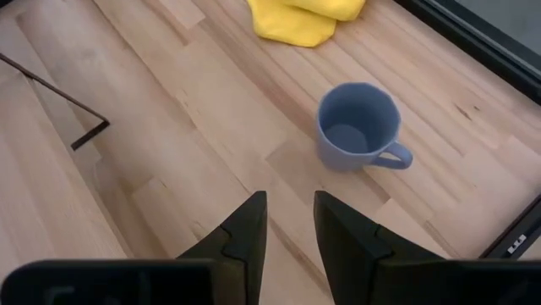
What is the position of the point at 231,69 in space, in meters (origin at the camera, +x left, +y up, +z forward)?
(0.060, 0.139, 0.443)

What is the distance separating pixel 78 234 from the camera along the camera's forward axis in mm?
229

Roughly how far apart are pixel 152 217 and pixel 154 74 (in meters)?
0.23

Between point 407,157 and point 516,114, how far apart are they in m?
0.23

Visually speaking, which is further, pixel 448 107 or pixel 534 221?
pixel 448 107

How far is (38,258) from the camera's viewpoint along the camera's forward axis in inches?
8.88

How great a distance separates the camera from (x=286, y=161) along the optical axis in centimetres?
38.7

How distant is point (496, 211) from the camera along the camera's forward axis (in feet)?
1.13

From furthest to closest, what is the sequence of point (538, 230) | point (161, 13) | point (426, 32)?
1. point (161, 13)
2. point (426, 32)
3. point (538, 230)

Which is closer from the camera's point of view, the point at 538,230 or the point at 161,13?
the point at 538,230

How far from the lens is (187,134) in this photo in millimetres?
412

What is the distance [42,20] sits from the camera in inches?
20.25

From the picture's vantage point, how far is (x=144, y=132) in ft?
1.38

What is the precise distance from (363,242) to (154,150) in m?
0.39

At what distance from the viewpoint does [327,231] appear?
89 millimetres

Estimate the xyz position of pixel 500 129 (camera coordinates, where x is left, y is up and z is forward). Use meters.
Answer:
(-0.320, 0.036, 0.375)

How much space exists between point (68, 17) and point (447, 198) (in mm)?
702

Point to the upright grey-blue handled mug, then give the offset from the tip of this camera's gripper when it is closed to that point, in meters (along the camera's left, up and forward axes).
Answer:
[360,127], offset (-0.114, 0.056, 0.265)
